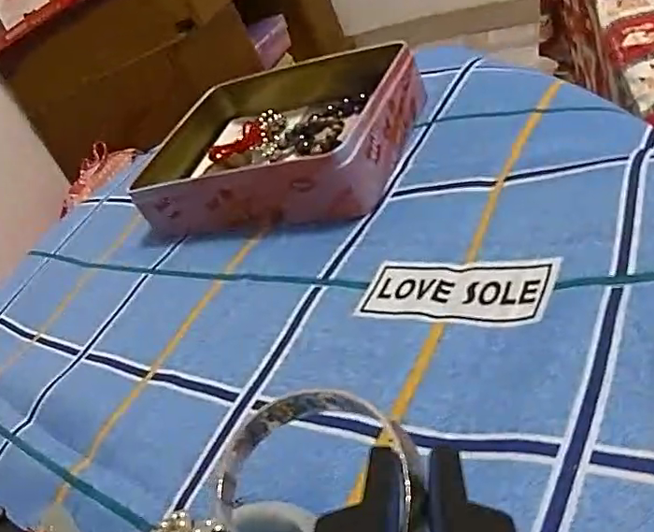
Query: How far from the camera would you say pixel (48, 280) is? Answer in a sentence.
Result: Pixel (48, 280) has a depth from the camera of 470 mm.
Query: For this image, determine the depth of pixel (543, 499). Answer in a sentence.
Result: The distance from the camera to pixel (543, 499) is 162 mm.
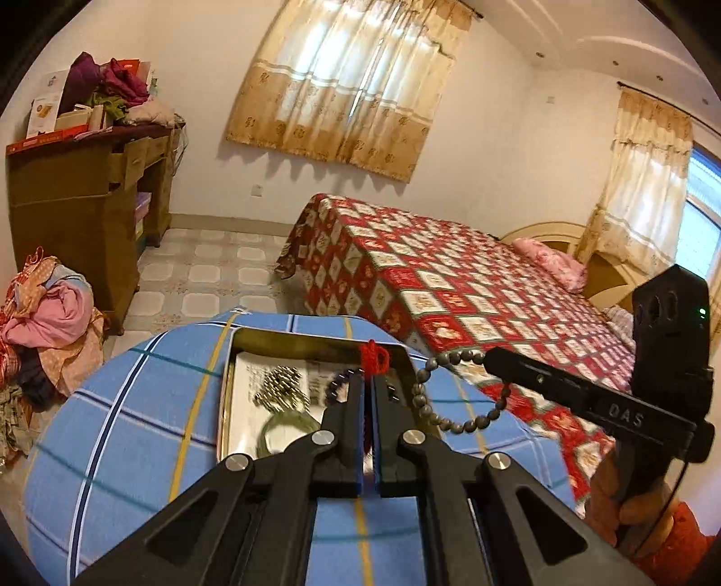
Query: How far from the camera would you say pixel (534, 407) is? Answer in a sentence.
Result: Pixel (534, 407) has a depth from the camera of 388 mm.
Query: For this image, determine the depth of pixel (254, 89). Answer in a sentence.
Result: The distance from the camera to pixel (254, 89) is 1288 mm.
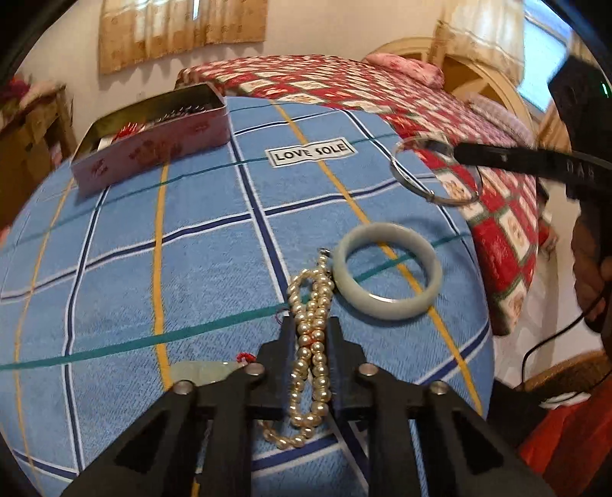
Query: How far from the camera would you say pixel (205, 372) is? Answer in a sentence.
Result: Pixel (205, 372) has a depth from the camera of 102 mm.
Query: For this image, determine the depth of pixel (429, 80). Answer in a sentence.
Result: The distance from the camera to pixel (429, 80) is 1201 mm.
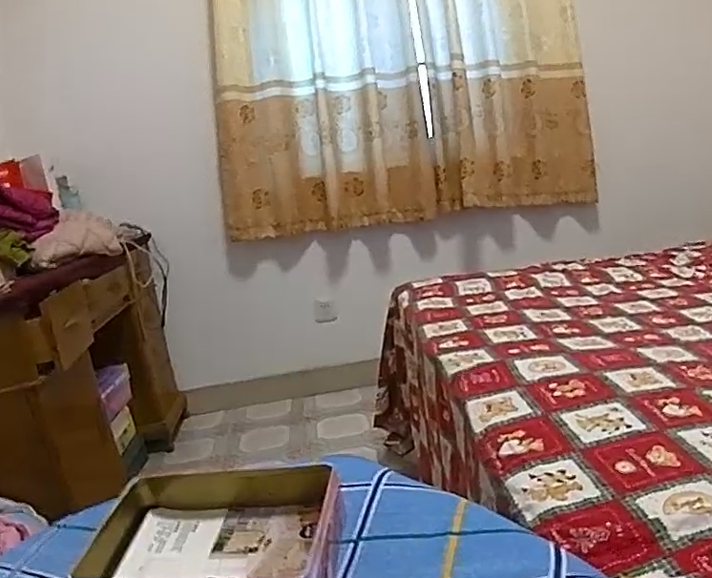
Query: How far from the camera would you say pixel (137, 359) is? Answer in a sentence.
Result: Pixel (137, 359) has a depth from the camera of 2010 mm.
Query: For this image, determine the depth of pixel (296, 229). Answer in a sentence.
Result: The distance from the camera to pixel (296, 229) is 2306 mm.
